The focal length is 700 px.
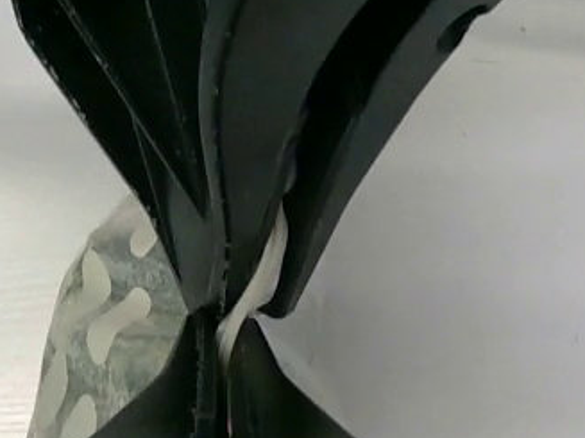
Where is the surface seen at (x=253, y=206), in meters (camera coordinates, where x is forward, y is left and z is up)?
(0.114, 0.007, 0.002)

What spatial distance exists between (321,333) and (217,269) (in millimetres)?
266

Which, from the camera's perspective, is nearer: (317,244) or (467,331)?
(317,244)

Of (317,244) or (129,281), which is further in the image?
(129,281)

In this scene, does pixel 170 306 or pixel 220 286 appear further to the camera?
pixel 170 306

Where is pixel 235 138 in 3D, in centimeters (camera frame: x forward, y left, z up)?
(9.7, 0.8, 1.1)

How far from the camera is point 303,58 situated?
0.283 feet

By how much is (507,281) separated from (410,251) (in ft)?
0.19

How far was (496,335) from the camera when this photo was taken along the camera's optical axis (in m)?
0.40

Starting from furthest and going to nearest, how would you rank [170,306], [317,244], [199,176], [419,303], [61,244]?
[419,303]
[61,244]
[170,306]
[317,244]
[199,176]

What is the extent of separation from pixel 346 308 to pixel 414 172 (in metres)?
0.09

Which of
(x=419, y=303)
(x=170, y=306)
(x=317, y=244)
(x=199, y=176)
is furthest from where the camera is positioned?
(x=419, y=303)

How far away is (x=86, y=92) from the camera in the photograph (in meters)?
0.13

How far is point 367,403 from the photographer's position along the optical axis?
38.6cm

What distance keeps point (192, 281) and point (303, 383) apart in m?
0.25

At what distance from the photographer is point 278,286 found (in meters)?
0.15

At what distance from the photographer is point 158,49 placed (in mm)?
112

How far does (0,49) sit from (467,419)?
0.33 m

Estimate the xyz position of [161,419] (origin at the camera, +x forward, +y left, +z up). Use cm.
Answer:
(8.7, 1.7, -2.6)

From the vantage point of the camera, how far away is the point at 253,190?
0.363ft

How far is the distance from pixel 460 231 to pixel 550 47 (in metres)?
0.13

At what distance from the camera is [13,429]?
355mm

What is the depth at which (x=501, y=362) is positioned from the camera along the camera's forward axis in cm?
40.0
